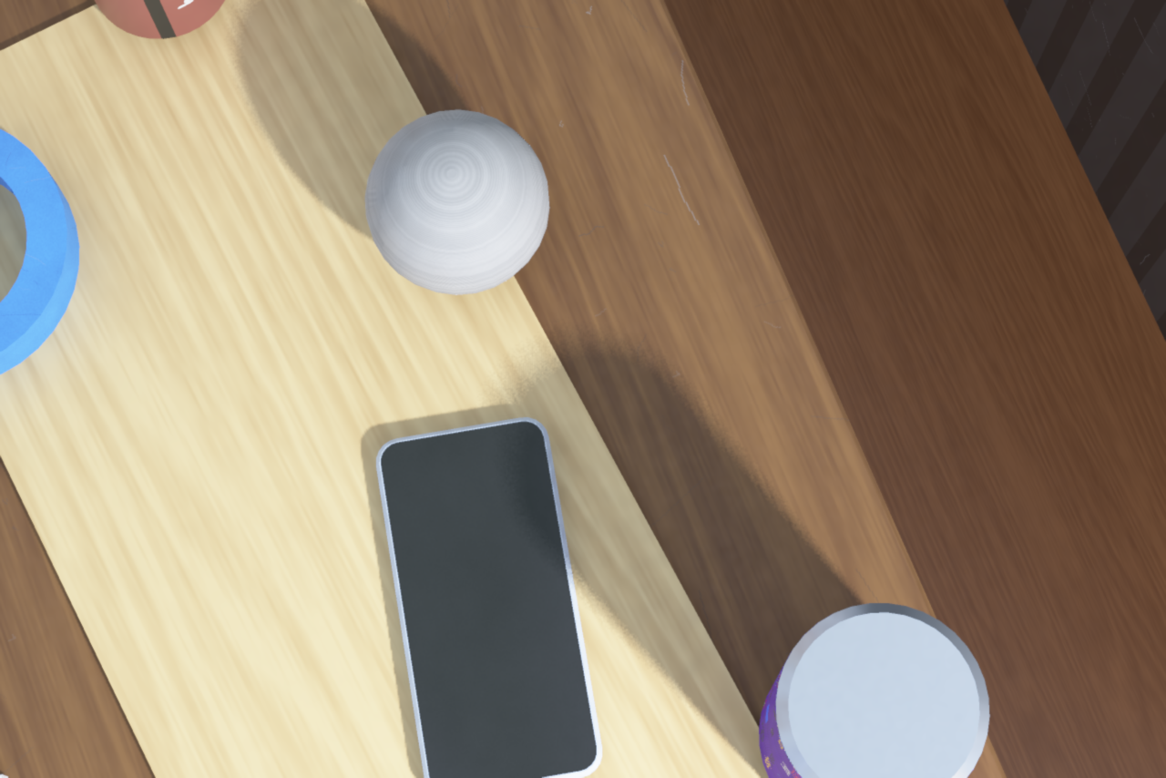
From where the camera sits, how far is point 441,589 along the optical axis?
3.183 ft

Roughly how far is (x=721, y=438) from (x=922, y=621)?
6.20 inches

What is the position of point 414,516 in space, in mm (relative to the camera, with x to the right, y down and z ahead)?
(-67, 50, 977)

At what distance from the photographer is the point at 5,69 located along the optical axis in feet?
3.383

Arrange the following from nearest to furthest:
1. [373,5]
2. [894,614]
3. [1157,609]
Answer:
[894,614] < [373,5] < [1157,609]

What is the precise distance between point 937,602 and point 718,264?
73.1 cm

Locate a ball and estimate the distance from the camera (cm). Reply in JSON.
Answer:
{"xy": [457, 202], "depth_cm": 94.1}

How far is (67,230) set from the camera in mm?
991

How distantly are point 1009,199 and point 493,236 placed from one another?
878 millimetres

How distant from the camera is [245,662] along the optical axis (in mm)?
973

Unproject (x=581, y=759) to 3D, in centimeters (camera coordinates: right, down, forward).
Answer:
(-0.1, 14.2, 95.4)

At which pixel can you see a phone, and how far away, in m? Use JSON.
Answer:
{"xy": [488, 604], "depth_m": 0.969}

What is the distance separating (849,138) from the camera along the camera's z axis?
1767mm

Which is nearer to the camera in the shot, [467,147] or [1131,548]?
[467,147]

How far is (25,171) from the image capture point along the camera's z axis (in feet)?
3.266

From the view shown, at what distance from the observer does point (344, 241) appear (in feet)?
3.321

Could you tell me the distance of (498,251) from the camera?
953mm

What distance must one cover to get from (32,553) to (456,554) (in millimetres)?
170

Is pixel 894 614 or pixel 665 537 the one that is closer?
pixel 894 614
